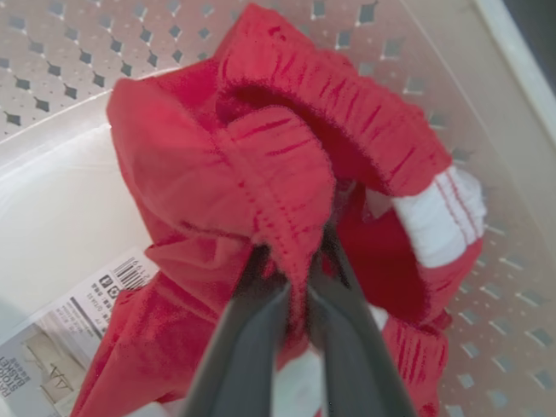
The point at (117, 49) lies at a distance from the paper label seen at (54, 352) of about 139 millimeters.
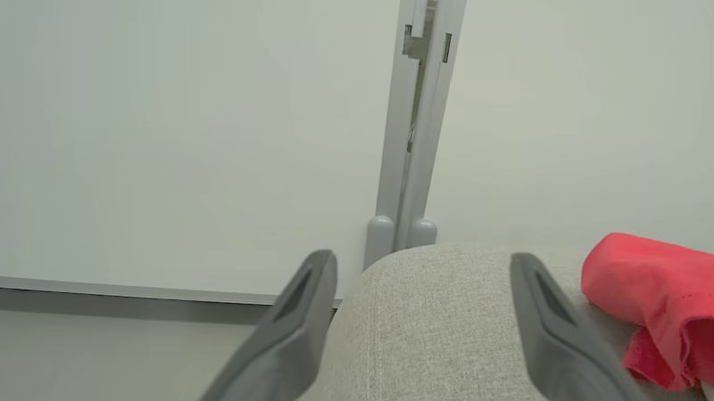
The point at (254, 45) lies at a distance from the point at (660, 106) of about 558 millimeters.
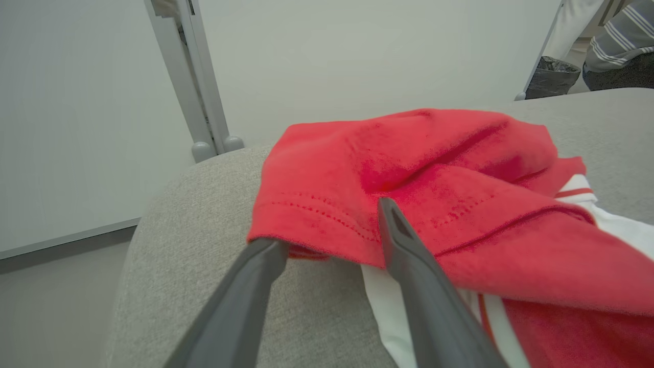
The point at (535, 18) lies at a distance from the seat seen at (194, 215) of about 933 millimeters.
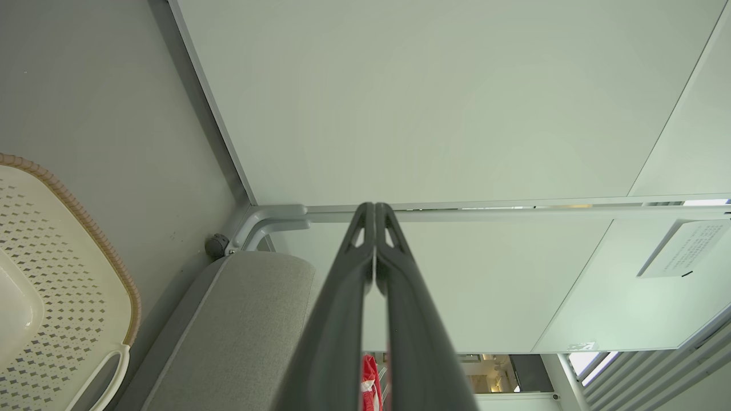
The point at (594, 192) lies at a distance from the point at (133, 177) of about 1171 millimeters.
